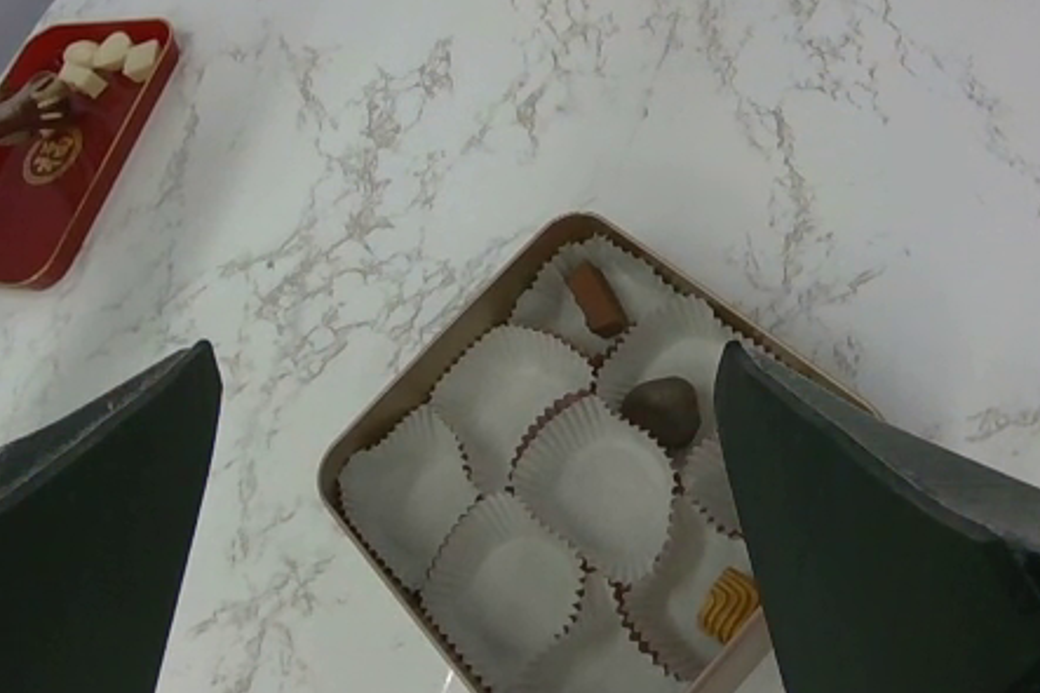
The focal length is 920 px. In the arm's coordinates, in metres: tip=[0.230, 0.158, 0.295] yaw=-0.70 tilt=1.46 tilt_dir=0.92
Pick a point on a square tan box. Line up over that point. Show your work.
Square tan box: pixel (491, 306)
Where the gripper would land: (714, 651)
Gap right in the image ≈ -0.081 m
Gap up in the image ≈ 0.157 m
Image right, in the arm's axes = (cos(yaw), sin(yaw)) = (cos(-0.70), sin(-0.70)) = (0.765, -0.644)
Image up, in the arm's axes = (-sin(yaw), cos(yaw)) = (0.644, 0.765)
Move = gap right × image right + gap up × image up = -0.081 × (0.765, -0.644) + 0.157 × (0.644, 0.765) = (0.039, 0.172) m
Goal = tip + move = (0.230, 0.158) + (0.039, 0.172) = (0.269, 0.330) m
Distance to move = √(0.039² + 0.172²) = 0.176 m
Lined up before the move (within 0.02 m)? 0.176 ≥ 0.02, so no
